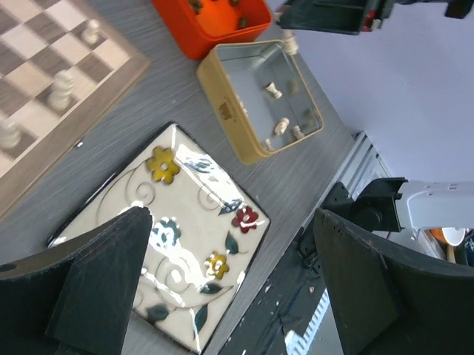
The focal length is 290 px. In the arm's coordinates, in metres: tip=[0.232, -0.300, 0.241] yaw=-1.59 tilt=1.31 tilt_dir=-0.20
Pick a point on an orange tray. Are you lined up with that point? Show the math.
Orange tray: at (196, 33)
Spot straight below the gripper: (121, 255)
Offset right in the image ≈ 0.051 m
Offset up in the image ≈ 0.313 m
Image right, in the arm's axes = (cos(yaw), sin(yaw)) = (cos(-1.59), sin(-1.59)) = (-0.019, -1.000)
Image up, in the arm's axes = (-sin(yaw), cos(yaw)) = (1.000, -0.019)
Move = offset right * image right + offset up * image up = 0.051 * (-0.019, -1.000) + 0.313 * (1.000, -0.019) = (0.312, -0.057) m
New position = tip + move = (0.232, -0.300) + (0.312, -0.057) = (0.544, -0.357) m
Length of the move = sqrt(0.312^2 + (-0.057)^2) = 0.317 m
Lined up (within 0.02 m)? 0.317 >= 0.02, so no
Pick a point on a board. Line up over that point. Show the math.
Board: at (41, 44)
Spot straight below the gripper: (121, 255)
Offset right in the image ≈ -0.118 m
Offset up in the image ≈ 0.211 m
Image right, in the arm's axes = (cos(yaw), sin(yaw)) = (cos(-1.59), sin(-1.59)) = (-0.019, -1.000)
Image up, in the arm's axes = (-sin(yaw), cos(yaw)) = (1.000, -0.019)
Move = offset right * image right + offset up * image up = -0.118 * (-0.019, -1.000) + 0.211 * (1.000, -0.019) = (0.213, 0.114) m
New position = tip + move = (0.232, -0.300) + (0.213, 0.114) = (0.445, -0.186) m
Length of the move = sqrt(0.213^2 + 0.114^2) = 0.242 m
Lined up to begin with (within 0.02 m)? 0.242 >= 0.02, so no
